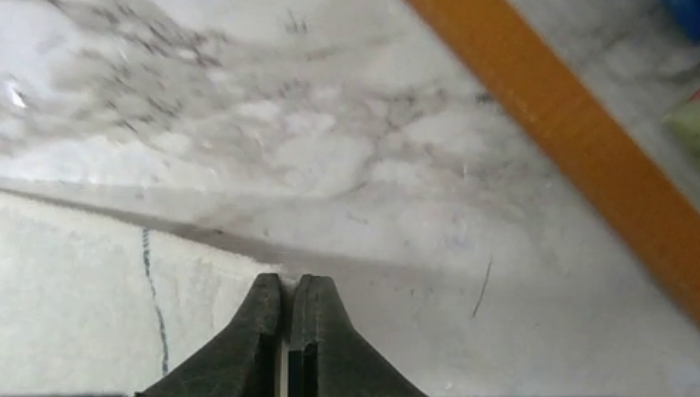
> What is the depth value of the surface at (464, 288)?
0.198 meters
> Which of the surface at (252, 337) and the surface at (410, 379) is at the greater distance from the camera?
The surface at (410, 379)
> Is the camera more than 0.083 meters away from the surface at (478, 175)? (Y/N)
Y
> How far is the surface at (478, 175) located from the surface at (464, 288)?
0.036 meters
